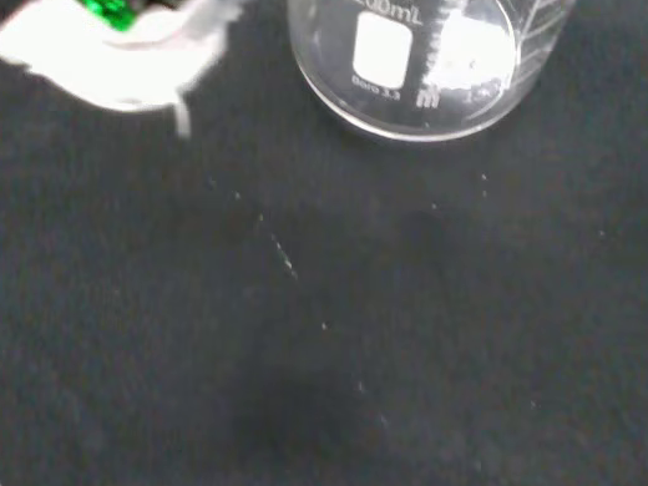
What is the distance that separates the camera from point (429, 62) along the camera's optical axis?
15.8cm

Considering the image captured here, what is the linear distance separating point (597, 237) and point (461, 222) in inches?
1.22

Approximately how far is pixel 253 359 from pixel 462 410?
0.044 metres

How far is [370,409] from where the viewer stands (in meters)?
0.154

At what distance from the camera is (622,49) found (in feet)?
0.643

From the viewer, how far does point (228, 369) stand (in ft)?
0.513

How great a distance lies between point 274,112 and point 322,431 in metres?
0.077

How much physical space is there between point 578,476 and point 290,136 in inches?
3.81

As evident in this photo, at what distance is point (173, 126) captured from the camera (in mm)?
180

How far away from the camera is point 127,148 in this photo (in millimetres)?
177

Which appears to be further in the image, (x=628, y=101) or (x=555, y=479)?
(x=628, y=101)

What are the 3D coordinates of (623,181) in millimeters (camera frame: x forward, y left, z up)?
(180, -70, 15)

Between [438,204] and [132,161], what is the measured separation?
2.79 inches

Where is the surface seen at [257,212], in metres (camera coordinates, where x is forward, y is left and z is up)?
(0.172, 0.015, 0.007)

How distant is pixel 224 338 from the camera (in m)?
0.159

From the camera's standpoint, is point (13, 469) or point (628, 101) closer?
point (13, 469)

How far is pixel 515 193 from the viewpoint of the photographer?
0.581ft

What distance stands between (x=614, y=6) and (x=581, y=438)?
11.4 cm

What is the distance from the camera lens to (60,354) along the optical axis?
0.156 meters

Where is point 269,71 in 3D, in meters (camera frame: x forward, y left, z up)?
(0.187, 0.013, 0.042)

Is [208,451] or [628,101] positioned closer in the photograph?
[208,451]
